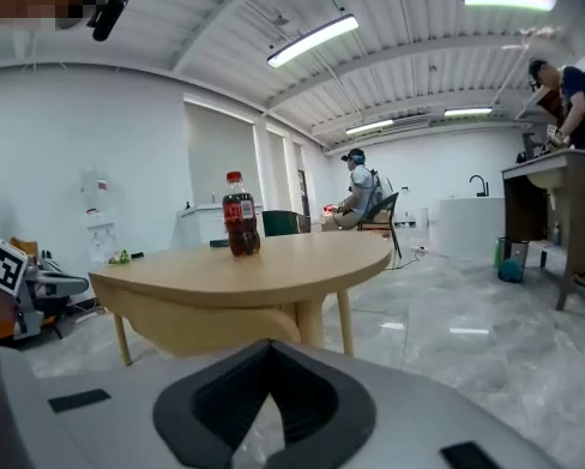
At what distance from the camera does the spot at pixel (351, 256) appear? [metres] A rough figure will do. Around 0.2 m
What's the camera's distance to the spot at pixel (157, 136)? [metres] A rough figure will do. Around 1.8 m
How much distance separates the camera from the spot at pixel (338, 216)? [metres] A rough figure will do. Around 2.0 m
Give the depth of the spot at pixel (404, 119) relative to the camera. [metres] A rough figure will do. Around 3.9 m
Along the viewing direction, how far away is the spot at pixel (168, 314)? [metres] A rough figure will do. Around 0.2 m
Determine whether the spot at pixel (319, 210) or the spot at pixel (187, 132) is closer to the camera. The spot at pixel (187, 132)
